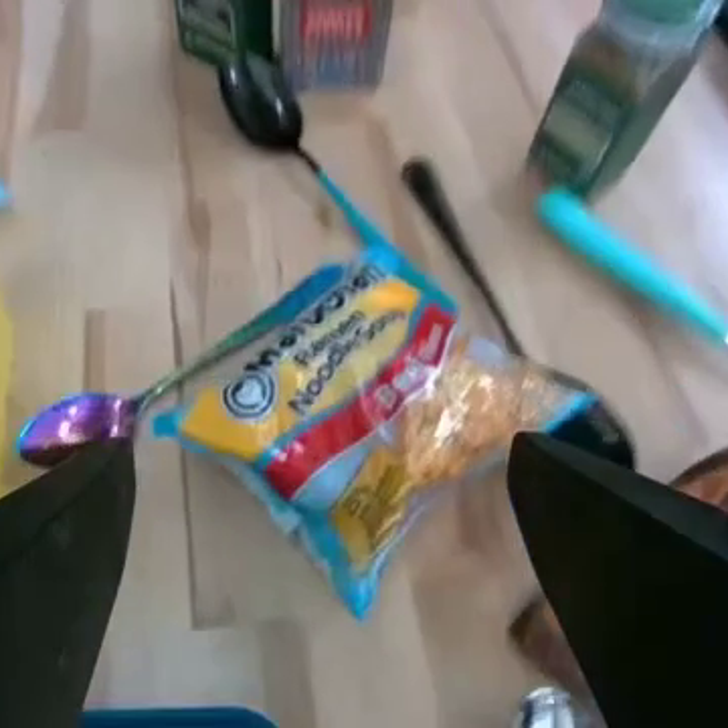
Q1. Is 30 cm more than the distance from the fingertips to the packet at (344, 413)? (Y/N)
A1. Y.

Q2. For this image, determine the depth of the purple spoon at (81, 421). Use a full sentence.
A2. Looking through the camera, the purple spoon at (81, 421) is about 28.1 cm away.

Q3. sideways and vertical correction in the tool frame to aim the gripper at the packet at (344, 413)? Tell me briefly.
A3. Shift 1.5 cm to the right and 4.9 cm down.

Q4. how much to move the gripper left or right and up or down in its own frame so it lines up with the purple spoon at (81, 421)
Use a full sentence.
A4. Move the gripper 9.4 cm to the left and 6.7 cm down.

